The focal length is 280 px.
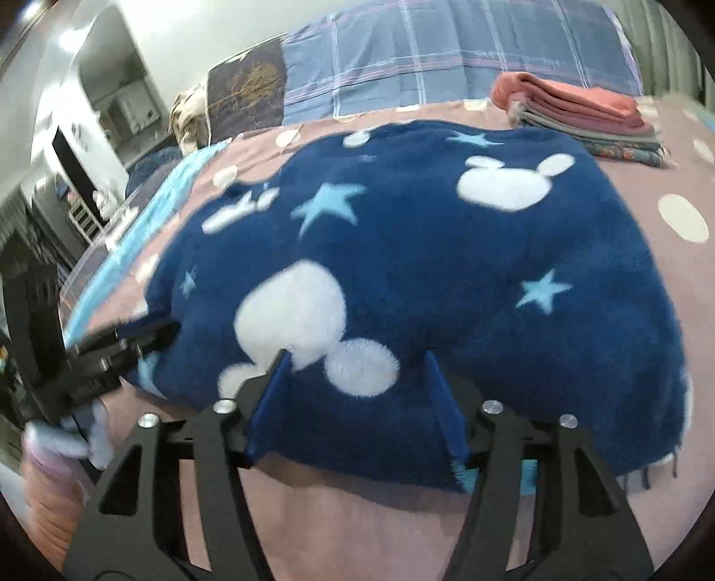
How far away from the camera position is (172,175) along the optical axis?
68.4 cm

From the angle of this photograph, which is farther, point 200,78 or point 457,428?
point 200,78

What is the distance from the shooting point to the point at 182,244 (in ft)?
0.74

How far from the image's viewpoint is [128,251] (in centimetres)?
50.3

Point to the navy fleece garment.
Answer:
[425,250]

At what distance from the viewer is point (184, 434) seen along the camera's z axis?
0.06 metres

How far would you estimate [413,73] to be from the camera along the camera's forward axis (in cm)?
71.1

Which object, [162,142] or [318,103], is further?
[162,142]

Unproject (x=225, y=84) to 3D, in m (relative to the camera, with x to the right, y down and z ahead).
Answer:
(-0.641, -0.991, 0.975)

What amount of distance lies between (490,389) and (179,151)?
5.022 feet

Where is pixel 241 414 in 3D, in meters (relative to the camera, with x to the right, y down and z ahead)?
(-0.034, 0.039, 0.072)

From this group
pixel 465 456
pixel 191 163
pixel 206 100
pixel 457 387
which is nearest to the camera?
pixel 465 456

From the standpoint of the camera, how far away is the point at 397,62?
0.72 metres

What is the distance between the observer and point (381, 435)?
0.10m

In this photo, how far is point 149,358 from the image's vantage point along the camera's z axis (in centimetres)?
15.8

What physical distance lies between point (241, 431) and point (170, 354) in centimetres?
12.6

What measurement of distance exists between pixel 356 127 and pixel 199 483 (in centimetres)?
75.1

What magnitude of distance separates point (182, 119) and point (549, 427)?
166.3cm
